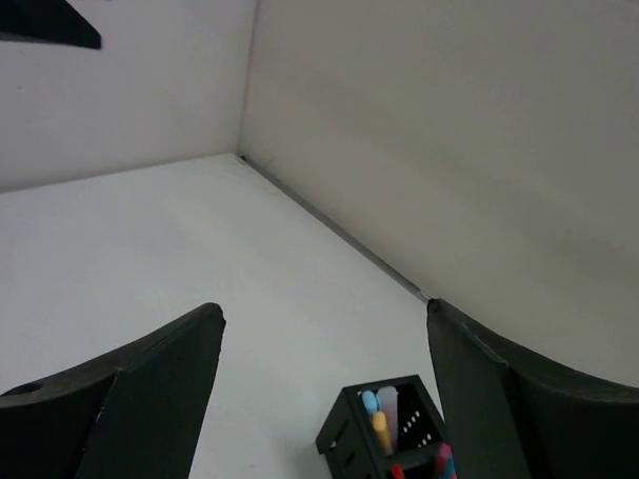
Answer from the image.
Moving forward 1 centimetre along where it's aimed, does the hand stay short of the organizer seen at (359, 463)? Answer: Yes.
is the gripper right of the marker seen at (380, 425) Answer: No.
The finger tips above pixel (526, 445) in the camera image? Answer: Yes.
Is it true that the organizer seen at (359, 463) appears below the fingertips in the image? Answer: Yes.
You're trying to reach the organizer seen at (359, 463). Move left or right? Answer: right
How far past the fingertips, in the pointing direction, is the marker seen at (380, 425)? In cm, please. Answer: 6.3
